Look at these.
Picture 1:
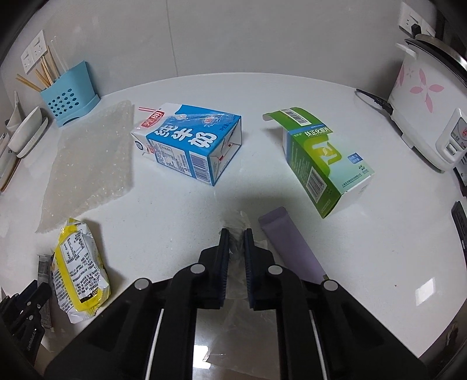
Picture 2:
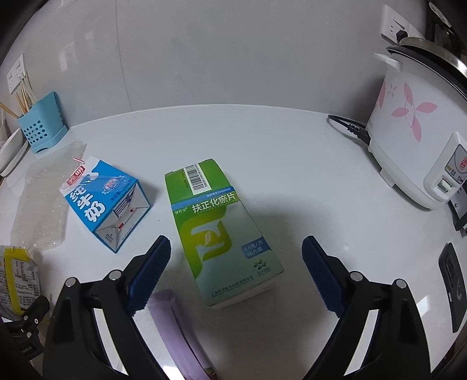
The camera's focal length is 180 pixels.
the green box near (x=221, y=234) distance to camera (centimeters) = 10.8
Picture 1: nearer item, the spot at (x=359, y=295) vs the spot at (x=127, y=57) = spot at (x=359, y=295)
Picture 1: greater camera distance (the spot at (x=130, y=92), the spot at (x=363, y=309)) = spot at (x=130, y=92)
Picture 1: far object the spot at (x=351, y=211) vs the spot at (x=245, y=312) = spot at (x=351, y=211)
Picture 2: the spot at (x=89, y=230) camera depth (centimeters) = 10.6
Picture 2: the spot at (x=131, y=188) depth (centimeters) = 13.8
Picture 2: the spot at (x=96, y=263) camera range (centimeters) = 12.6
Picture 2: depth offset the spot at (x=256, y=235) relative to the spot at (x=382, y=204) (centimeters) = -8.0
